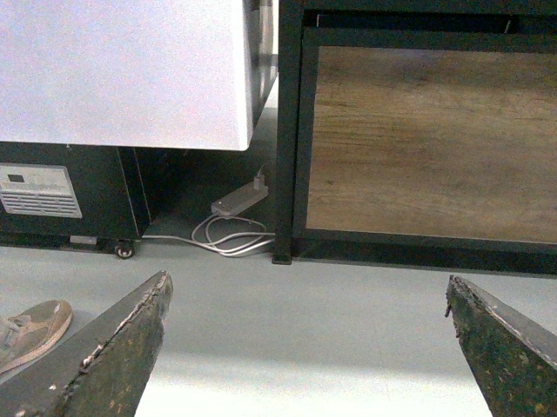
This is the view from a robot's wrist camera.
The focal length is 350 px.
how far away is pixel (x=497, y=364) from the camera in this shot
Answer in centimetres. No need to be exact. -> 8
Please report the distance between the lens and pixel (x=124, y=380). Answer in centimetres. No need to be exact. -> 8
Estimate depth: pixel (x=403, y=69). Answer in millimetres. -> 623
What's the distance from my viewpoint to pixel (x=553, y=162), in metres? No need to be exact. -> 0.69
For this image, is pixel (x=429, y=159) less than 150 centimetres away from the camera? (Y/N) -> Y.
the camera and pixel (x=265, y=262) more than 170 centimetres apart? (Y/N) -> N.
